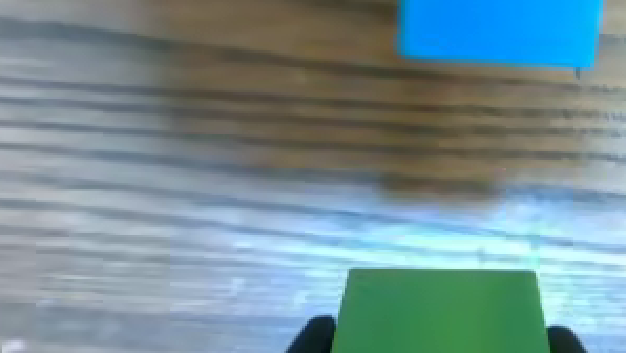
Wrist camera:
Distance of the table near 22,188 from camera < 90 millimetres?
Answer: No.
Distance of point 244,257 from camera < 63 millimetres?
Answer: No.
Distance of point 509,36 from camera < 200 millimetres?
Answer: Yes.
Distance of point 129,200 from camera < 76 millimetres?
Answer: No.
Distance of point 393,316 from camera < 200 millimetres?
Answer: Yes.
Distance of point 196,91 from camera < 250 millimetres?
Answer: Yes.
